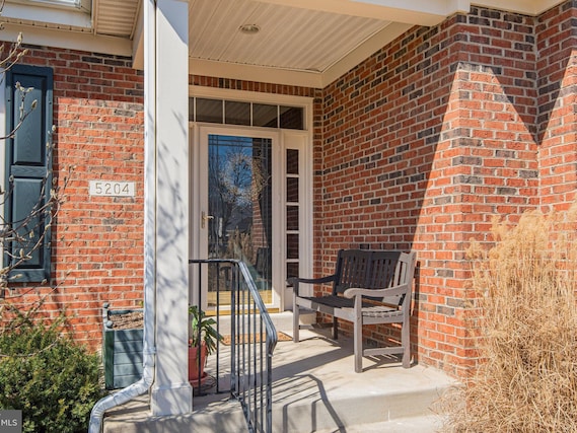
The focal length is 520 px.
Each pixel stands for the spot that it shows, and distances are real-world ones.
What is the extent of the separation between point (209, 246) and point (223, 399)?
91.2 inches

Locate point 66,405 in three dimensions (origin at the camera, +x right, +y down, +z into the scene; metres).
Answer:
(-1.24, 1.05, 2.90)

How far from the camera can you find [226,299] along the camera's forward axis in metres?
5.42

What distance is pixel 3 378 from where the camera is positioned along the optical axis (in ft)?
9.20

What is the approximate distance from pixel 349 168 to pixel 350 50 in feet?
3.75

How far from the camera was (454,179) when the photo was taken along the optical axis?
3.76 meters

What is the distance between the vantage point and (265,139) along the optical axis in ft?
18.6

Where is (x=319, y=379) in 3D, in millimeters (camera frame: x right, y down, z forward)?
(217, 1127, 3631)

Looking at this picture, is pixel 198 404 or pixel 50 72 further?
pixel 50 72

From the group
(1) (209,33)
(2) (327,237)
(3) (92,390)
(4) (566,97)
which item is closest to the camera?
(3) (92,390)

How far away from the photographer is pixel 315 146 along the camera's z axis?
5798 mm

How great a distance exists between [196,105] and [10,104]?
176cm

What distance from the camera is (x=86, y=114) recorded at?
451 cm

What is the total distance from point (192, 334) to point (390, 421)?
139 centimetres

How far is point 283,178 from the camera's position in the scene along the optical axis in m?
5.68

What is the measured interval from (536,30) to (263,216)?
3.02m

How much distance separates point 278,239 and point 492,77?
2688 millimetres

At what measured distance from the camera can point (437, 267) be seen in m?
3.89

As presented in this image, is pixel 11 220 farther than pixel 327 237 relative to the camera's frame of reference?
No

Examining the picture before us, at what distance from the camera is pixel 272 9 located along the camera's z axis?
416cm

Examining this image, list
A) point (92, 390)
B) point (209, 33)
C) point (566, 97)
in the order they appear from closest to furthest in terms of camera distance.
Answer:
1. point (92, 390)
2. point (566, 97)
3. point (209, 33)

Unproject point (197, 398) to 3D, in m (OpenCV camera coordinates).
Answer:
(-0.57, 1.14, 3.28)
